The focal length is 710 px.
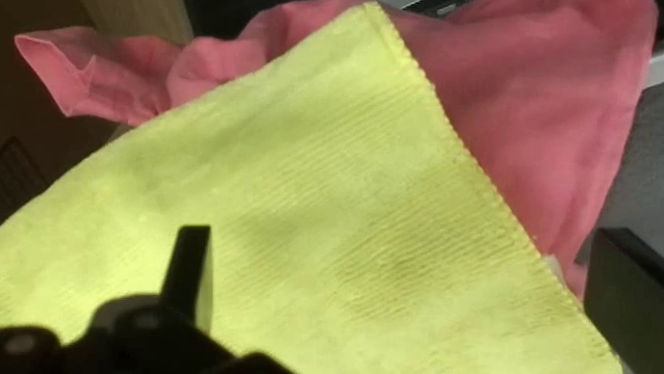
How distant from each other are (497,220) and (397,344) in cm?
4.7

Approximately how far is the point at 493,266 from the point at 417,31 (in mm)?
91

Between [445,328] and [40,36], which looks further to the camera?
[40,36]

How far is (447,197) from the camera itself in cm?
18.7

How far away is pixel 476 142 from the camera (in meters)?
0.200

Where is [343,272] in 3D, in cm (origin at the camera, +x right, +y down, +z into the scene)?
(0.3, 2.3, 19.4)

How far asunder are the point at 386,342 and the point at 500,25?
0.113 meters

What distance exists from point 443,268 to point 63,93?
203 millimetres

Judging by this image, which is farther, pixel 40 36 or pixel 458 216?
pixel 40 36

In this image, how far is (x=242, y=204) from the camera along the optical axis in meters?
0.186

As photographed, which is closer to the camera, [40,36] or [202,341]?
[202,341]

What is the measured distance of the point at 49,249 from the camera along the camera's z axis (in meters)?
0.193

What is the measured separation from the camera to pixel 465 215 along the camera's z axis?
7.41 inches

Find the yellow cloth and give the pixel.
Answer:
(344, 189)

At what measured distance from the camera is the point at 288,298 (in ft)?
0.642

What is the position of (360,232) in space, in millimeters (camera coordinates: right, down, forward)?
(7, 12, 189)

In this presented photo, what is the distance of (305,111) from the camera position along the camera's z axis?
0.179 meters

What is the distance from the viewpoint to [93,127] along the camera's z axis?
47.0 cm
